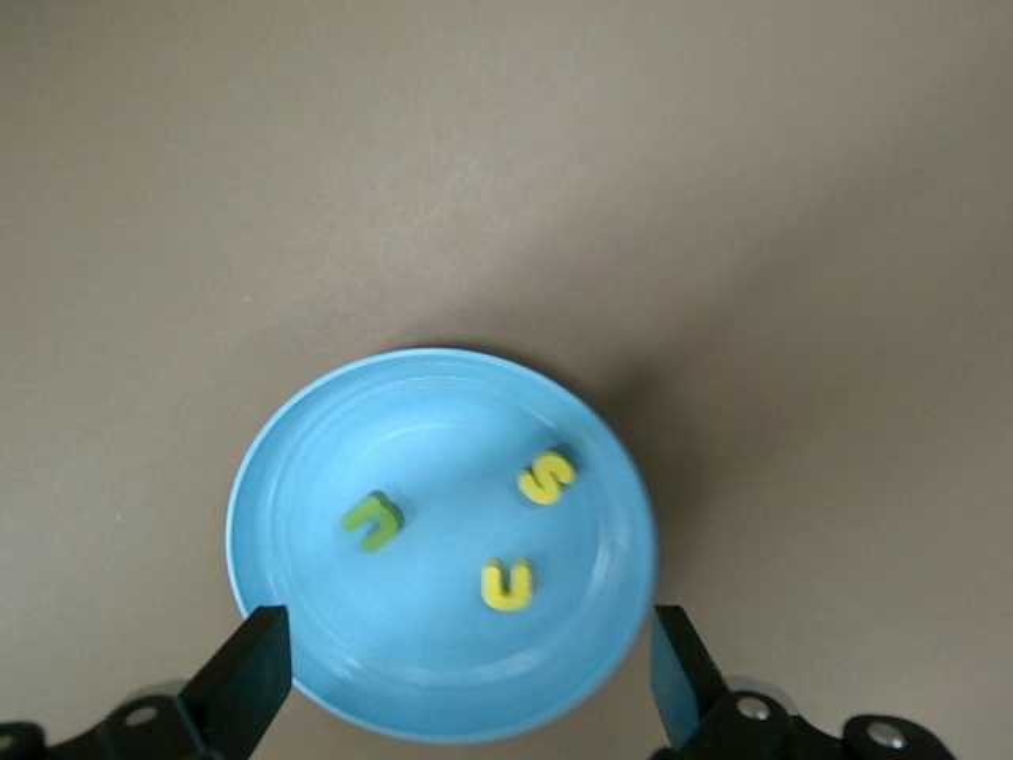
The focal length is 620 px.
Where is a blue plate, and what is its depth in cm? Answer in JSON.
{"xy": [303, 493], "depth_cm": 29.4}
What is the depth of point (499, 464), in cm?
29.1
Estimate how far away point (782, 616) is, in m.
0.314
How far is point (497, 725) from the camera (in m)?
0.304
